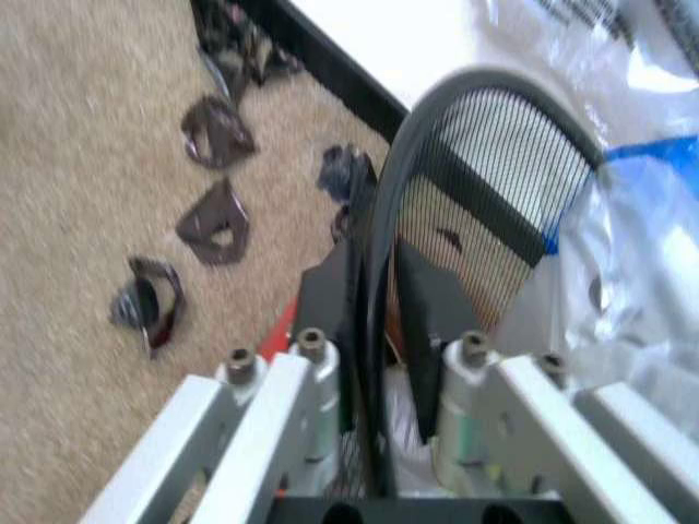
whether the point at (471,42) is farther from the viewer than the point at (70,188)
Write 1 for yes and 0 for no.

1

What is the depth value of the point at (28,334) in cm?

26.7

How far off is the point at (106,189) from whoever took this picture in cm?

31.0

